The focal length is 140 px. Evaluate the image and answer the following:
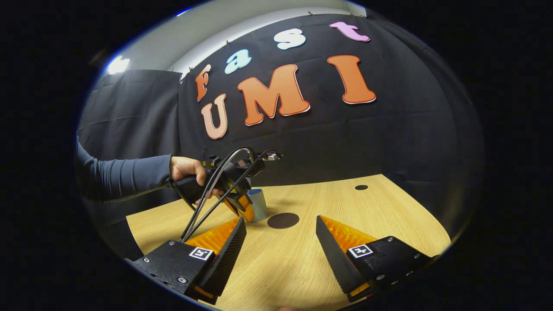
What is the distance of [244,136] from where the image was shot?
2.508 feet

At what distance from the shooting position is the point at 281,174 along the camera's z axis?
0.73 meters

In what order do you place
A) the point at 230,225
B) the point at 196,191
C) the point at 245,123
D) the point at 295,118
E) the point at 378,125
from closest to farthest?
the point at 230,225 → the point at 196,191 → the point at 378,125 → the point at 295,118 → the point at 245,123

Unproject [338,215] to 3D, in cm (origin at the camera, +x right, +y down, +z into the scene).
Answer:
(16.2, 17.2, 32.4)

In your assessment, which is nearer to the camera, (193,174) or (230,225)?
(230,225)

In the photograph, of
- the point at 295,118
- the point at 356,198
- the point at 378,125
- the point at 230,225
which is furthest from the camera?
the point at 295,118

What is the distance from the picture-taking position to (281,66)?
1.821 ft

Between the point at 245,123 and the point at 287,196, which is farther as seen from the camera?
the point at 245,123

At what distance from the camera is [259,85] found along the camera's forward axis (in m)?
0.64

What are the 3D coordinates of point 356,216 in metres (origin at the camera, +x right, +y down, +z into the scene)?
(0.202, 0.165, 0.290)

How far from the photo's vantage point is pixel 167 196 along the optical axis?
76.2 centimetres

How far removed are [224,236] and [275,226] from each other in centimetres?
27.6

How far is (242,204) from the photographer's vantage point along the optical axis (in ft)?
1.06

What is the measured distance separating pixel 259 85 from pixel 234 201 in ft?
2.12

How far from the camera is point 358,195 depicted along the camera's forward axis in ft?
1.34

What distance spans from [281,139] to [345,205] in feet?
1.49

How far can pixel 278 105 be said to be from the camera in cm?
62.4

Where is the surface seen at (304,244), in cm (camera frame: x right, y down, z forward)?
(5.7, 20.5, 24.1)

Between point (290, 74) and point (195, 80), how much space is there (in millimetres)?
917

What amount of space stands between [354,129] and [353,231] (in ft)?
1.77

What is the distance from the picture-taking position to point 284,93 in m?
0.59

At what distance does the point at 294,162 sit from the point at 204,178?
480 mm

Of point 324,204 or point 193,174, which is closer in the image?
point 193,174
